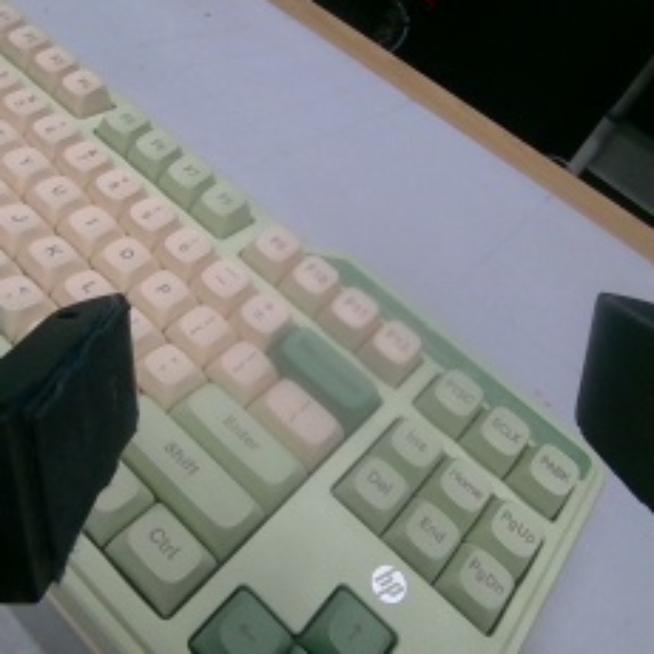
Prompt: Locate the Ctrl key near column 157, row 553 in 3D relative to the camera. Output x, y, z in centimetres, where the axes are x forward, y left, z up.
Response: (15.0, 3.7, -5.8)

